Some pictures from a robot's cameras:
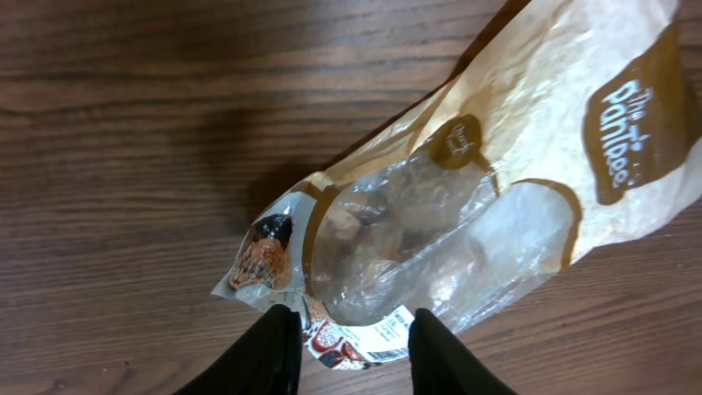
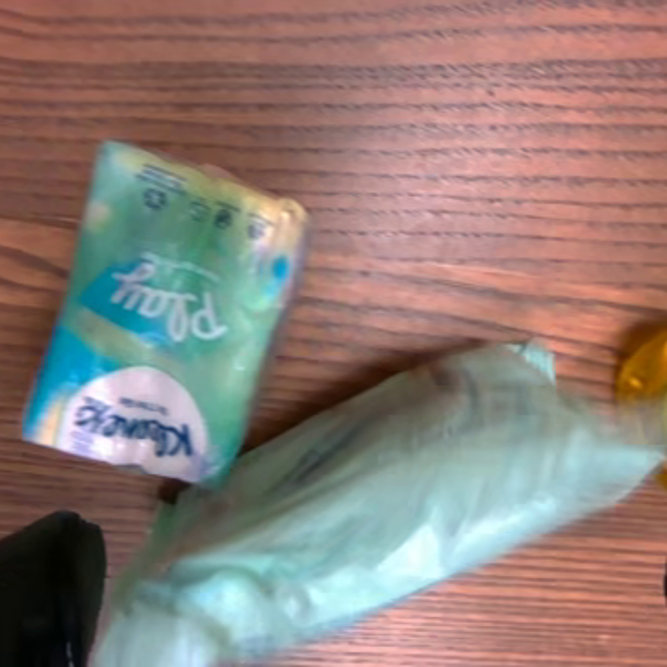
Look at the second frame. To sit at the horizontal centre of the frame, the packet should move right.
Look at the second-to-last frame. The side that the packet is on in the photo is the right.
